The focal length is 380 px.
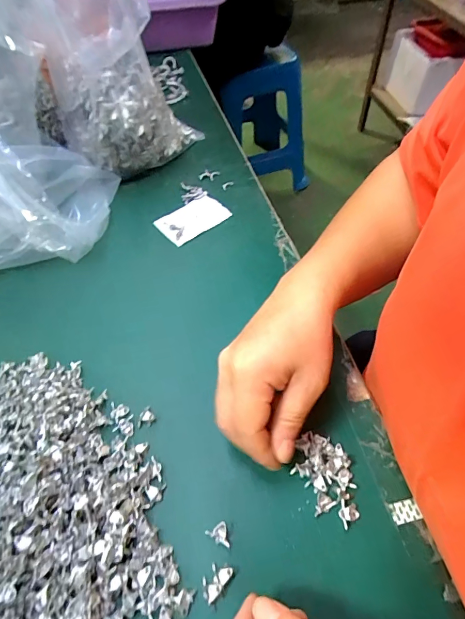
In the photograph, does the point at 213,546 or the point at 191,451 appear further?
the point at 191,451

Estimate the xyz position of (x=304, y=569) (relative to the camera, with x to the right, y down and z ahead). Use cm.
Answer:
(4.7, 16.9, 24.4)

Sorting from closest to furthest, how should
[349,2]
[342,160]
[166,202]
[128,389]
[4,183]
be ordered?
[128,389] → [4,183] → [166,202] → [342,160] → [349,2]

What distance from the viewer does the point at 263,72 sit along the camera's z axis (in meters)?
1.099

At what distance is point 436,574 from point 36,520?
25.8 cm

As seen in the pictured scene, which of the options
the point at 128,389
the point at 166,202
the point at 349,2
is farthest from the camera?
the point at 349,2

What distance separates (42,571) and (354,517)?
20.3 cm

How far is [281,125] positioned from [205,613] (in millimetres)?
1733

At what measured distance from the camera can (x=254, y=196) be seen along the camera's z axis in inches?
18.52

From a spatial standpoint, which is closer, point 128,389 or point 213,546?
point 213,546

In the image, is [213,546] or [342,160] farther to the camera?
[342,160]

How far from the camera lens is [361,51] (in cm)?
196.3

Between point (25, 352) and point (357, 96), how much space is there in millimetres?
1765

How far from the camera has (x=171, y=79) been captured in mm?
622

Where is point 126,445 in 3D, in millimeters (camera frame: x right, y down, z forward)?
(-83, 106, 294)

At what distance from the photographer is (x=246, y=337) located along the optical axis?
247 mm

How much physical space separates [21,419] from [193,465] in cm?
13.8

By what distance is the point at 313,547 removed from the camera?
0.820 ft

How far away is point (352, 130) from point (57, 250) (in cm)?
156.5

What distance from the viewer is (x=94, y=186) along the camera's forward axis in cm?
45.6

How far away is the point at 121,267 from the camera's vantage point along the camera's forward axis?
41.1cm

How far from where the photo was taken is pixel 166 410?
311 mm

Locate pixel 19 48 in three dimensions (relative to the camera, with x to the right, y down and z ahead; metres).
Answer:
(-0.209, -0.256, 0.370)
